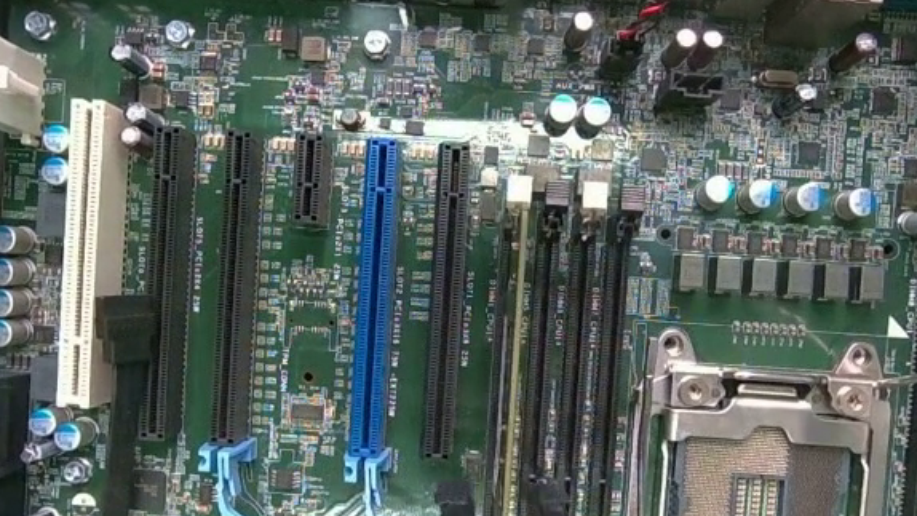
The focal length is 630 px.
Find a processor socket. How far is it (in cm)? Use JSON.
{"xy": [759, 476], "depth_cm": 18.5}
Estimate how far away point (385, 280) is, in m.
0.180
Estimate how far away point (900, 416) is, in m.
0.187
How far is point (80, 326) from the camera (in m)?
0.175
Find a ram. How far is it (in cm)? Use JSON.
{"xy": [510, 396], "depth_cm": 18.3}
